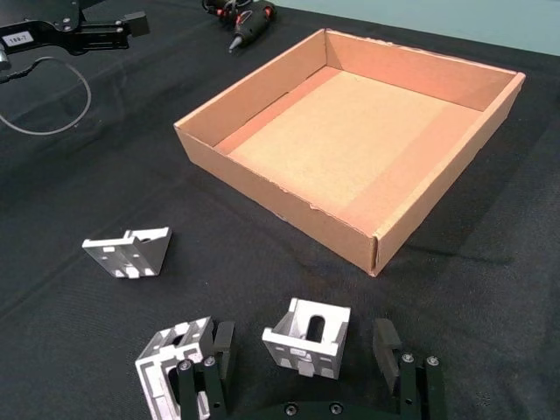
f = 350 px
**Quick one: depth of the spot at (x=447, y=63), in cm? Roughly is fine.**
approx. 30 centimetres

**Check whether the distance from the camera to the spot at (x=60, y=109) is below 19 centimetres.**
no

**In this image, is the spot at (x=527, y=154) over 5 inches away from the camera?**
yes

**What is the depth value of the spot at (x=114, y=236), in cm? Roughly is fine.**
approx. 27 centimetres

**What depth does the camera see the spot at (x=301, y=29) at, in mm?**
approx. 472 millimetres

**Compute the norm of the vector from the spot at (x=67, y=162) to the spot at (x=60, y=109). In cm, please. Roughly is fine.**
approx. 11 centimetres

